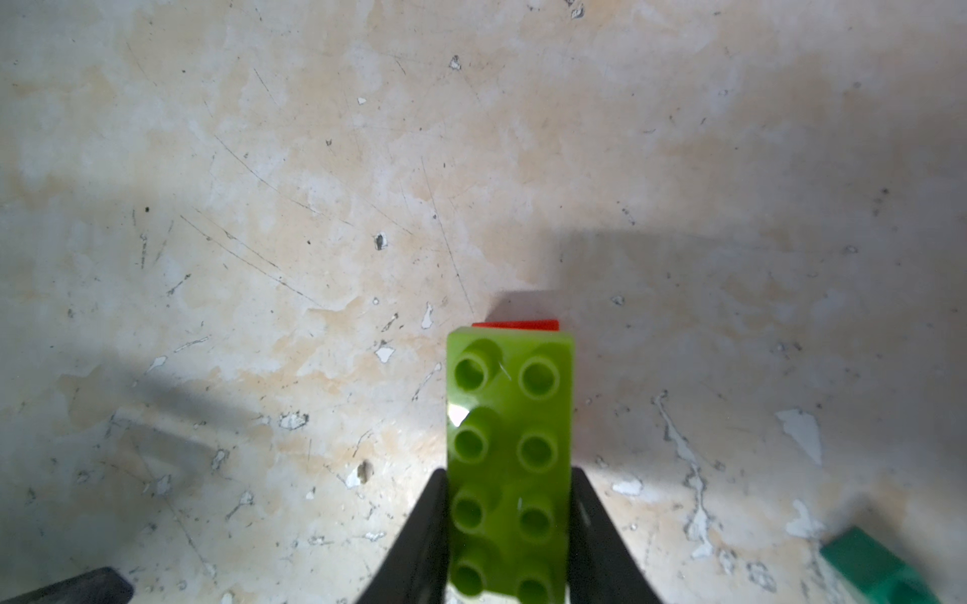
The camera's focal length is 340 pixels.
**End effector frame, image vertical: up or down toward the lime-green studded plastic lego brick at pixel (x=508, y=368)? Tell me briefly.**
The gripper should go up.

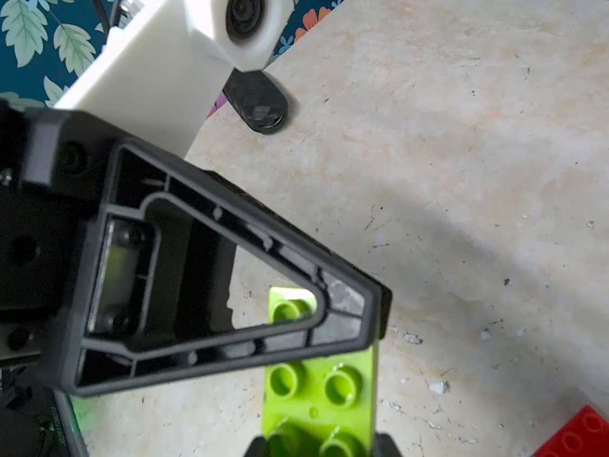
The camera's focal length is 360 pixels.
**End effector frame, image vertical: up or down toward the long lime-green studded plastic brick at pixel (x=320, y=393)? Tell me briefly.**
The gripper should go up.

